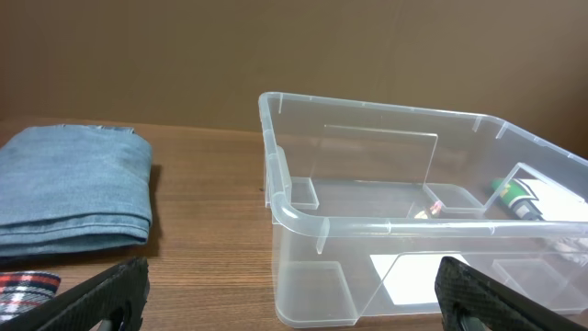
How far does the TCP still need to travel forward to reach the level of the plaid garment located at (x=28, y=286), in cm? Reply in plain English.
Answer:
Counting only the direction the gripper points, the plaid garment located at (x=28, y=286) is ahead of the jaw tips by 8.1 cm.
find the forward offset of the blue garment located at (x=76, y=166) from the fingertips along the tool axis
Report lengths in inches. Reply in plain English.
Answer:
Counting only the direction the gripper points, the blue garment located at (x=76, y=166) is ahead of the jaw tips by 9.2 in.
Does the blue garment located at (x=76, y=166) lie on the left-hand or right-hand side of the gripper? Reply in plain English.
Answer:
For alignment with the blue garment located at (x=76, y=166), the direction of travel is left.
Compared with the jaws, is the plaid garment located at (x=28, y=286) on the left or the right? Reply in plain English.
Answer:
Relative to the end effector, the plaid garment located at (x=28, y=286) falls on the left.
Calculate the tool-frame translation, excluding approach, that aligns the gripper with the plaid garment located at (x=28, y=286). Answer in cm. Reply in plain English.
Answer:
To line the gripper up with the plaid garment located at (x=28, y=286) in its own frame, it should move 19.1 cm left and 9.8 cm down.
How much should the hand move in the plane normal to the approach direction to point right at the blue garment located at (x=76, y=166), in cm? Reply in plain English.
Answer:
Aligning the claw with the blue garment located at (x=76, y=166) in gripper coordinates takes 25.1 cm left and 7.7 cm down.
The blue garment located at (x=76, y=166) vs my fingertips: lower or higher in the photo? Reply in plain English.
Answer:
In the photo, the blue garment located at (x=76, y=166) appears higher than the fingertips.
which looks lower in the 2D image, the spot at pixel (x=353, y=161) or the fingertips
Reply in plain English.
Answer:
In the 2D image, the fingertips appear lower than the spot at pixel (x=353, y=161).
